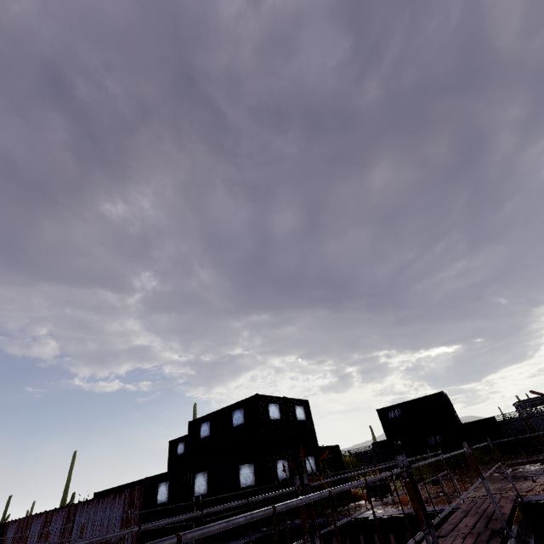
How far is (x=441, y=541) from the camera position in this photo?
203 inches

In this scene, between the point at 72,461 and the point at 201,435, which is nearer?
the point at 201,435

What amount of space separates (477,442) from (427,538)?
2499 cm

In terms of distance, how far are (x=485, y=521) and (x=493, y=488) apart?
5.17 m

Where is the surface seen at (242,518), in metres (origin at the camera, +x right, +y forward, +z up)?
(-0.15, 1.38, -1.25)

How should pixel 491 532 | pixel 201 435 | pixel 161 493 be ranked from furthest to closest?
pixel 201 435, pixel 161 493, pixel 491 532

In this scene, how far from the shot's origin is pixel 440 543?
508cm

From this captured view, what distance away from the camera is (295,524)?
10.2 m

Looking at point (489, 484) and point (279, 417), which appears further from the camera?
point (279, 417)

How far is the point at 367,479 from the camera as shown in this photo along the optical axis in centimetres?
238

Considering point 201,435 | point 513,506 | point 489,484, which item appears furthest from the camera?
point 201,435

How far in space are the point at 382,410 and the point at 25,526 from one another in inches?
1210

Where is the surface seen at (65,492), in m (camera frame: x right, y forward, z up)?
(-28.32, 37.22, -30.18)

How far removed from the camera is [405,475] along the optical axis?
2.96 m

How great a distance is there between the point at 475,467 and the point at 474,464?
42 mm

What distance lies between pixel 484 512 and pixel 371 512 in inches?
170

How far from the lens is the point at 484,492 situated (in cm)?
888

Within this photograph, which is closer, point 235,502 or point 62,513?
point 235,502

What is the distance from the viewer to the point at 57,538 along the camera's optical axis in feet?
57.6

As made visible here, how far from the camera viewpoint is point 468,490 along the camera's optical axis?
4.35 meters

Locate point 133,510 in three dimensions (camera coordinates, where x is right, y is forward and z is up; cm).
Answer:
(-697, 1373, -1203)

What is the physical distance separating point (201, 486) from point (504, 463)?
10.9 meters

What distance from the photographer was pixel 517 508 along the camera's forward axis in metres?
6.58
